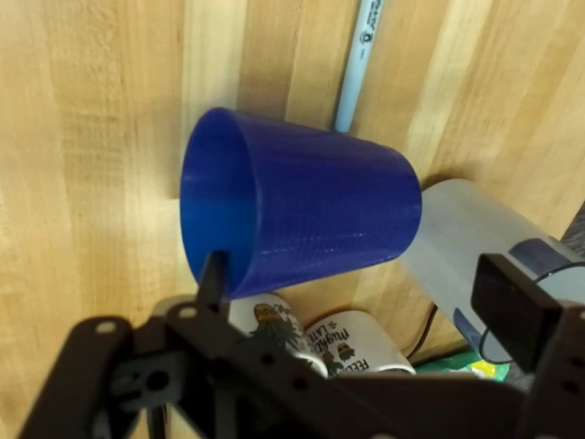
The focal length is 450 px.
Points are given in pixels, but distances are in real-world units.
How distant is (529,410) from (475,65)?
0.22 m

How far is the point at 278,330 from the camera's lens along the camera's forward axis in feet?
0.86

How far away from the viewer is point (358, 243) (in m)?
0.18

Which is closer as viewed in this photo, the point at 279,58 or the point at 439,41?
the point at 279,58

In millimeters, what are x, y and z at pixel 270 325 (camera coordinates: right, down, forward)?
(-13, 63, 265)

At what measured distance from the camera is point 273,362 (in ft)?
0.29

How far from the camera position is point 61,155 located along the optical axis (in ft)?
0.64

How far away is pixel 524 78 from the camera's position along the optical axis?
275 mm

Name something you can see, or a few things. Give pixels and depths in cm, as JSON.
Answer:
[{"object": "marker", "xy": [357, 67], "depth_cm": 21.5}, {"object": "blue cup", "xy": [332, 205], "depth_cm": 16.8}]

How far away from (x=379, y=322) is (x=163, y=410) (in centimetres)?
18.0

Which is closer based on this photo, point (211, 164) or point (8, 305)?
point (211, 164)

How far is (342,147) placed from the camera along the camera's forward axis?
0.18 metres

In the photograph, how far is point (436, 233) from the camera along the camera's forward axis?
0.27 meters

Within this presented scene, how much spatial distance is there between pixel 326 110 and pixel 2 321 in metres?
0.21

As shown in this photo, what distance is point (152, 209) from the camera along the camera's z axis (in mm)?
228

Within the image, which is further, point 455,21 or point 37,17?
point 455,21

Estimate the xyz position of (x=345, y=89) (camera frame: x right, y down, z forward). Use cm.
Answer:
(2.6, -6.4, 22.2)

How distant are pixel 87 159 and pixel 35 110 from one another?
29mm
